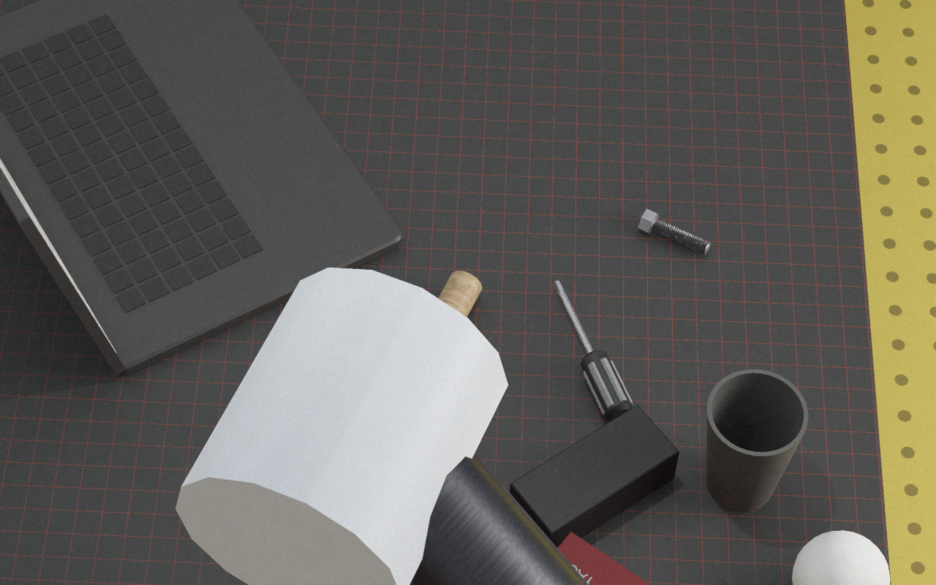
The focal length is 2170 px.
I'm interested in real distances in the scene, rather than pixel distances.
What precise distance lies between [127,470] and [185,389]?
0.07 meters

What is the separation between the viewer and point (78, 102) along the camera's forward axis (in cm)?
165.8

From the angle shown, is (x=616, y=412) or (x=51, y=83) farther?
(x=51, y=83)

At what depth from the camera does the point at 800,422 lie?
1424 millimetres

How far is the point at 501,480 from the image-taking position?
1.49 meters

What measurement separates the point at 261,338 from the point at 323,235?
94 mm

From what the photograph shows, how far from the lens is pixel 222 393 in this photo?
152.9cm

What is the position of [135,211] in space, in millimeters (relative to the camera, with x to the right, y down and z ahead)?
(-246, -60, 1600)

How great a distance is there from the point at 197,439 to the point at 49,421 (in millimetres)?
105

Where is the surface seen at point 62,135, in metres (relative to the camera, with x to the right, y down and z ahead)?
(-0.307, -0.119, 1.640)

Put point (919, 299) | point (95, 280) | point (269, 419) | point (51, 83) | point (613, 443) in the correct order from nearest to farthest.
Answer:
1. point (269, 419)
2. point (613, 443)
3. point (95, 280)
4. point (51, 83)
5. point (919, 299)

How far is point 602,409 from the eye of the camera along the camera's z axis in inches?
59.57

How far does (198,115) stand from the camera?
5.425 ft

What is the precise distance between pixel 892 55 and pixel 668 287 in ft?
3.46

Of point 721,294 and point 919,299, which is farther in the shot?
point 919,299

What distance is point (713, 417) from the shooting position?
1.44m

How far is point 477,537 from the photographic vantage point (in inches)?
35.59
